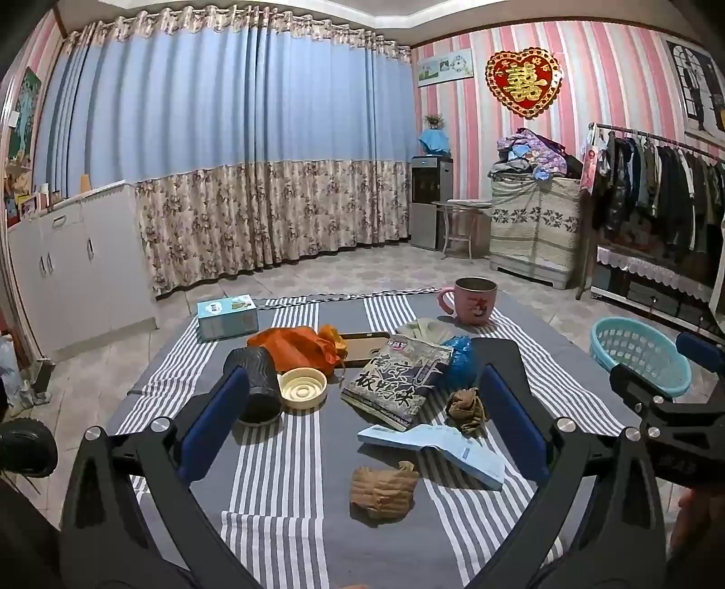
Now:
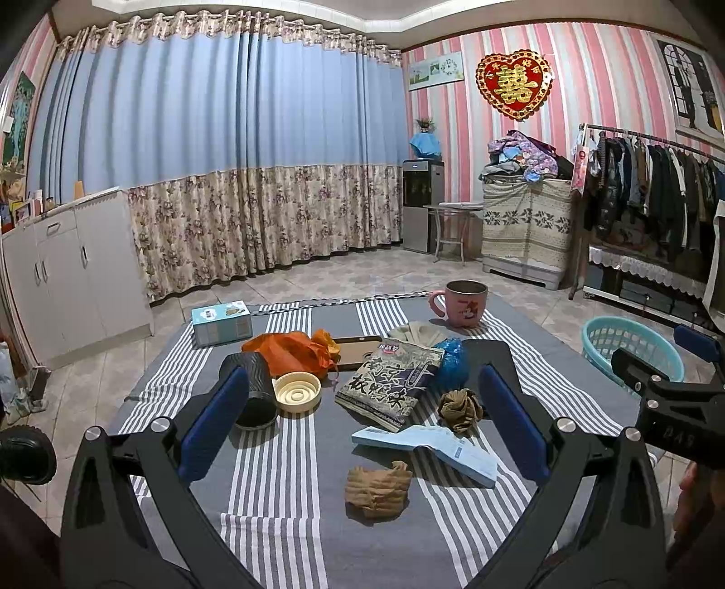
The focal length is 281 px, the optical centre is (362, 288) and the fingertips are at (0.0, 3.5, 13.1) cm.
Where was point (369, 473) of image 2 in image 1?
[375, 473]
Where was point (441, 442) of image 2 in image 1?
[448, 442]
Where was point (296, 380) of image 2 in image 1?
[302, 376]
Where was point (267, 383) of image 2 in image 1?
[272, 378]
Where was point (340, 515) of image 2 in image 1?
[344, 515]
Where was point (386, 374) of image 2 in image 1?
[394, 372]
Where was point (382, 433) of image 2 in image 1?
[389, 432]
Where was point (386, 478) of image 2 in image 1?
[392, 479]
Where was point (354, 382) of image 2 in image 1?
[360, 379]
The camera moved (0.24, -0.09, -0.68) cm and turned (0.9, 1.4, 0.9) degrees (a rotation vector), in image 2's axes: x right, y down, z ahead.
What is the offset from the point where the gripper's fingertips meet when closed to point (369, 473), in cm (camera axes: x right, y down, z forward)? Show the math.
Match in image 1: (375, 473)
Lens distortion: too large to triangulate
Depth ~ 18.8 cm
Right of the camera ~ 0.6 cm
Down from the camera ~ 14.7 cm
From the fingertips = (right, down, depth) - fingertips = (0.6, 14.7, 18.8) - (0.0, 3.5, 13.1) = (0.6, 11.2, 5.7) cm
Between the fingers? no
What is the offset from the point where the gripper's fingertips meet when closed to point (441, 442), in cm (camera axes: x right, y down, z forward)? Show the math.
Match in image 1: (448, 442)
Lens distortion: too large to triangulate
Depth ~ 21.6 cm
Right of the camera ~ 7.0 cm
Down from the camera ~ 13.7 cm
From the fingertips = (right, down, depth) - fingertips = (7.0, 13.7, 21.6) - (0.0, 3.5, 13.1) = (7.0, 10.2, 8.5) cm
Between the fingers? no
